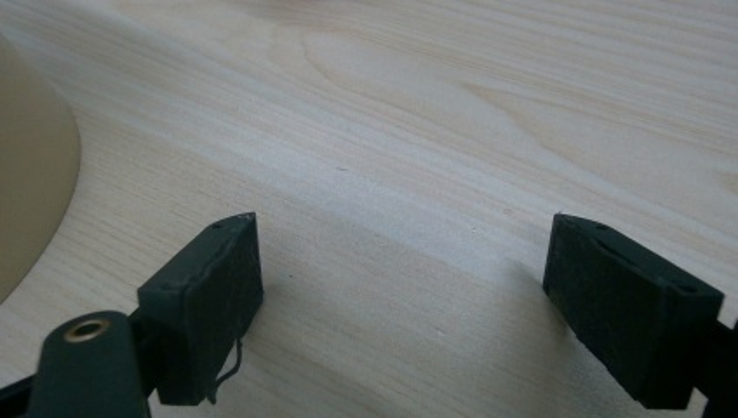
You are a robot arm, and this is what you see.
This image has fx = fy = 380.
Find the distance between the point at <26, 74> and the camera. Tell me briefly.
The point at <26, 74> has a depth from the camera of 11.5cm.

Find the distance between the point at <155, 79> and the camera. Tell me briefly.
The point at <155, 79> has a depth from the camera of 14.5cm.

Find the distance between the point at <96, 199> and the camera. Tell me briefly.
The point at <96, 199> has a depth from the camera of 11.9cm.

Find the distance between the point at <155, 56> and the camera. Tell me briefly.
The point at <155, 56> has a depth from the camera of 15.1cm.

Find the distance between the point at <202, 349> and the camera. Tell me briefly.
The point at <202, 349> has a depth from the camera of 6.3cm.

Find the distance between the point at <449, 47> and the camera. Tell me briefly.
The point at <449, 47> has a depth from the camera of 15.2cm.

